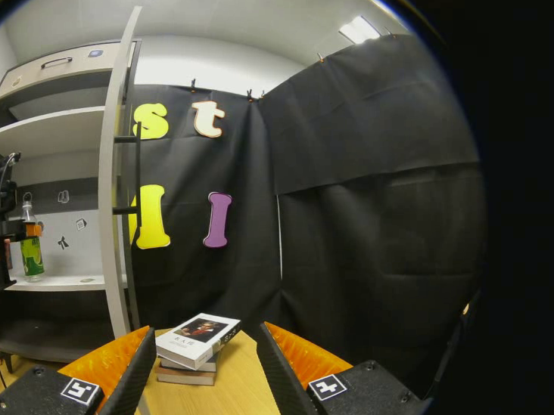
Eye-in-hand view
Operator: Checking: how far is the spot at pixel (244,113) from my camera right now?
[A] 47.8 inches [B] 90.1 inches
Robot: [A]
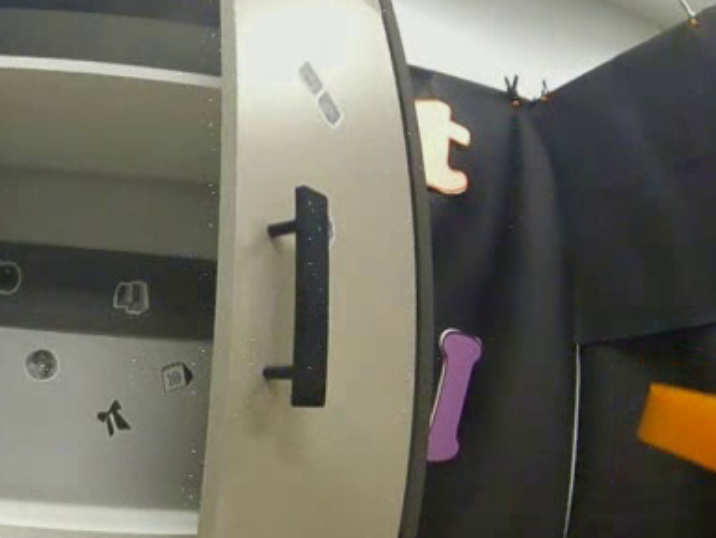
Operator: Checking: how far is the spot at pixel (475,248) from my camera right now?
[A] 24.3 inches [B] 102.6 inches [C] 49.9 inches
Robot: [C]
